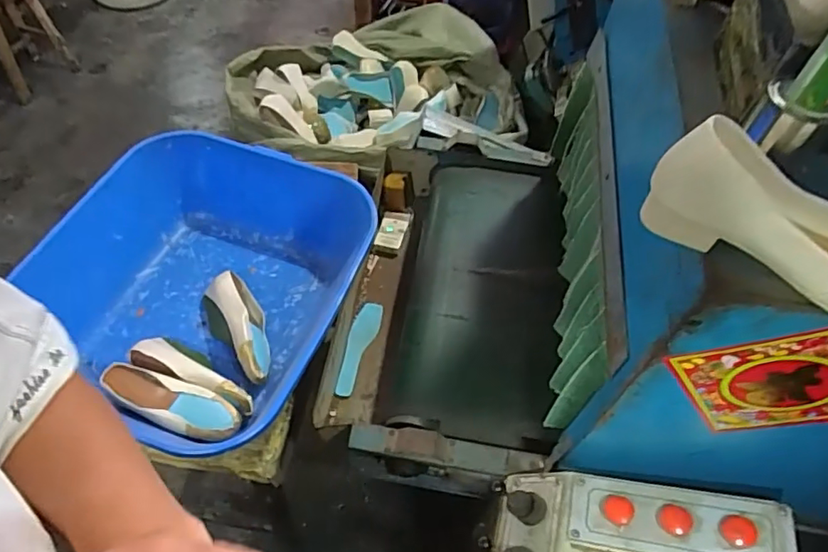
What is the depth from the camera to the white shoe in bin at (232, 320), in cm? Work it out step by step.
Opposite edges: (208, 285), (268, 374)
Physical size parallel to the image plane ≈ 19.9 cm
Size in the image = √((268 − 208)² + (374 − 285)²) = 107 px
Focal length ≈ 560 px
Depth = focal length × physical size / size in the image = 560 × 19.9 / 107 = 104.1 cm
